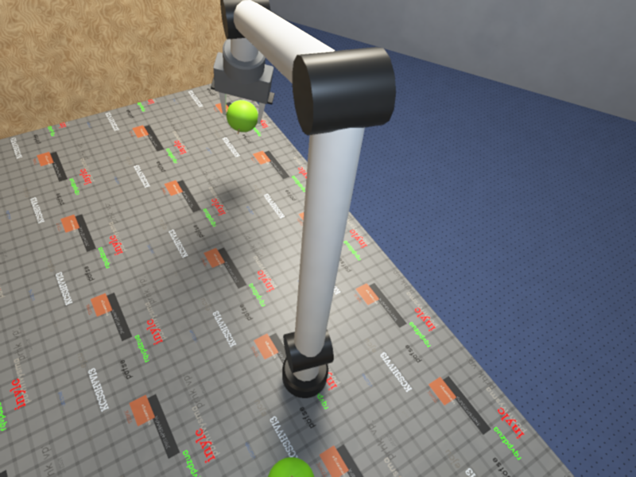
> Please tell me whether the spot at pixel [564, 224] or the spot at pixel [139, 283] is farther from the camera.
The spot at pixel [564, 224]
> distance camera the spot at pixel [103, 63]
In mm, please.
1049 mm
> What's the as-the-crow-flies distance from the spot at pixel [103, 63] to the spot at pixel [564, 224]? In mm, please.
2028 mm
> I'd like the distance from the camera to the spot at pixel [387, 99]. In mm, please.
322 mm
